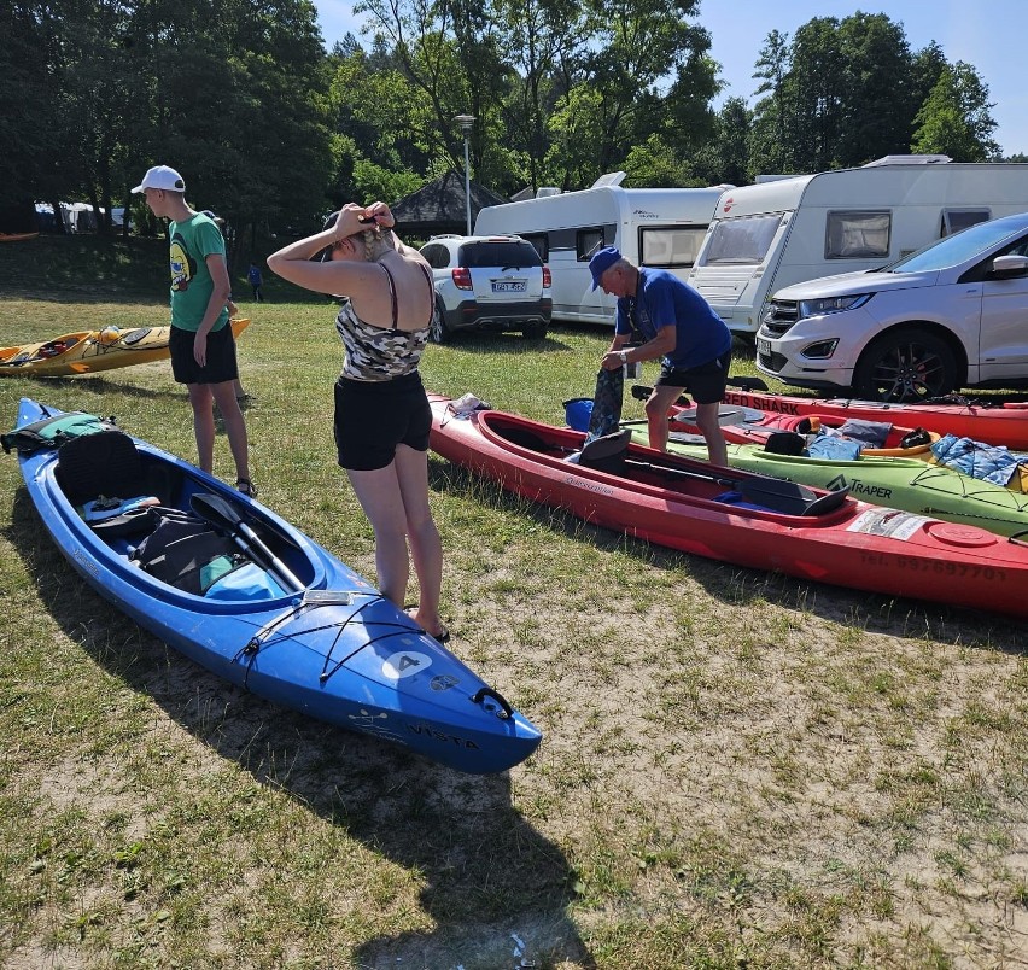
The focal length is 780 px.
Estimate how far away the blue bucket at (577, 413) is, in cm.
650.0
